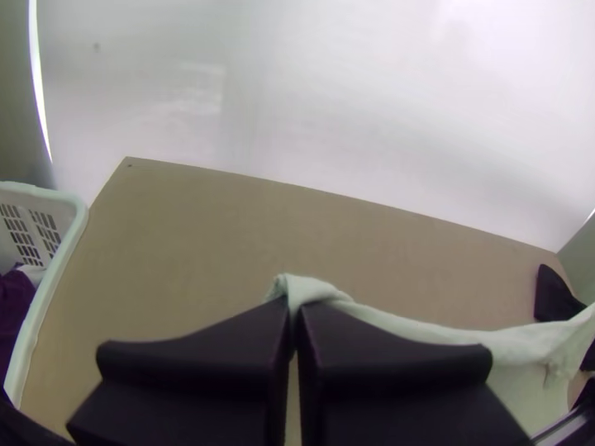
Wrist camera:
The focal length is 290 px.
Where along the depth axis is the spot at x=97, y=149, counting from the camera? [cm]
57.4 centimeters.
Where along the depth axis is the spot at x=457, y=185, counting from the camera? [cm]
63.4 centimeters.
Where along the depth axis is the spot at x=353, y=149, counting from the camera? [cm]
58.6 centimeters.
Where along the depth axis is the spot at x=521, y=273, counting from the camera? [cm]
52.0 centimeters.
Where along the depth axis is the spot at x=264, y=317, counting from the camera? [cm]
7.5 centimeters.
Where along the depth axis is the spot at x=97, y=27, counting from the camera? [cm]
36.4 centimeters.
